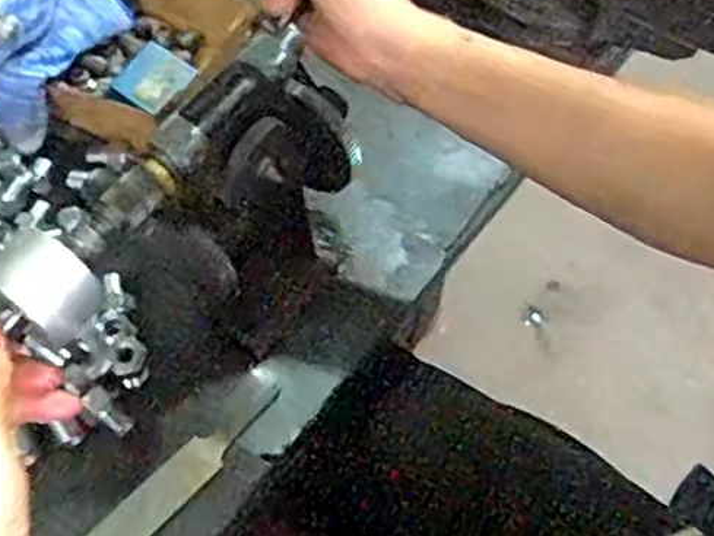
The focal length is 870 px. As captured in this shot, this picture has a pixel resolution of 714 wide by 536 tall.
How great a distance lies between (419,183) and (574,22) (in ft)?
0.674

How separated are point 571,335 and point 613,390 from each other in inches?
3.58

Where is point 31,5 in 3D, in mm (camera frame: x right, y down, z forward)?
(-222, -180, 572)

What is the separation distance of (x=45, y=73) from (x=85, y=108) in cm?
3.5

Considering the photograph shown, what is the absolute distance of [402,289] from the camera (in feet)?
1.888

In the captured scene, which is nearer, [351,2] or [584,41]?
[351,2]

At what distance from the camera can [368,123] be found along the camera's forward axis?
59.6 centimetres

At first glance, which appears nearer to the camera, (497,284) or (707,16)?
(707,16)

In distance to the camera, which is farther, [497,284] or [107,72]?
[497,284]

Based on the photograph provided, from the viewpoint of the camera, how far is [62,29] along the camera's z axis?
60.7cm

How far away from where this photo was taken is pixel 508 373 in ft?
4.129

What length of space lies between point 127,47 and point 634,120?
1.238 ft

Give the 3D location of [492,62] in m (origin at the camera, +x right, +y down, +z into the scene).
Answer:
(0.070, -0.108, 0.459)

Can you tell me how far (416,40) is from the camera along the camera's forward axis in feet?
1.518

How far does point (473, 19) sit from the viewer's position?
73.0cm

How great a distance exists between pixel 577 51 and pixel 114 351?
443 mm

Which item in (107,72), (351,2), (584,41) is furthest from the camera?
(584,41)

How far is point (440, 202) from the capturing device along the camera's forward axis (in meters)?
0.601

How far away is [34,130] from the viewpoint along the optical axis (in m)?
0.581

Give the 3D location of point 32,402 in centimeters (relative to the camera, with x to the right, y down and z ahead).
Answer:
(-13.9, 5.7, 36.9)

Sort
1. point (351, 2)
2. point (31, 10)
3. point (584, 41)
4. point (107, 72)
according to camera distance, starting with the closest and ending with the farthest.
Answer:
point (351, 2), point (31, 10), point (107, 72), point (584, 41)

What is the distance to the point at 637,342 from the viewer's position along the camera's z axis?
1225 millimetres

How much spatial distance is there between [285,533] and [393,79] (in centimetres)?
32.6
